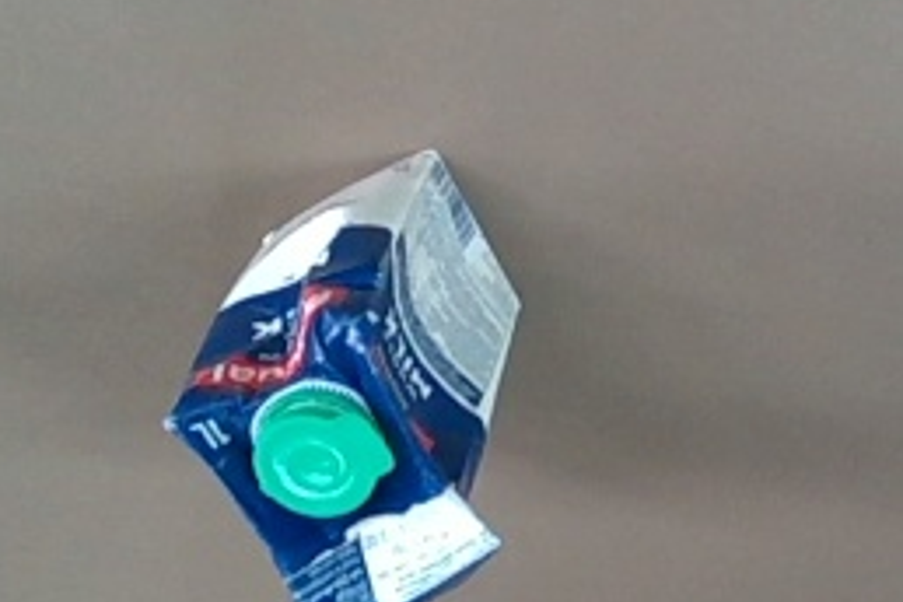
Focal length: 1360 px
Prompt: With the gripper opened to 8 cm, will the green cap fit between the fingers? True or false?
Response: True

